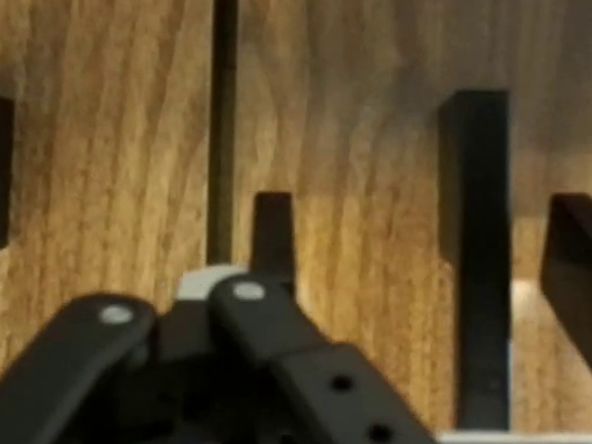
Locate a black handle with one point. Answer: x=479, y=263
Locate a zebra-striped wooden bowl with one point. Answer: Not in frame.
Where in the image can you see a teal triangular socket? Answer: Not in view.
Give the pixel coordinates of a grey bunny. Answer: Not in this picture.
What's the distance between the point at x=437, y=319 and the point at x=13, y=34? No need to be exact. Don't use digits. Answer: One hundred eleven millimetres.
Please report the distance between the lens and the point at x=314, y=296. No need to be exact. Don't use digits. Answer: One hundred eighty-three millimetres.
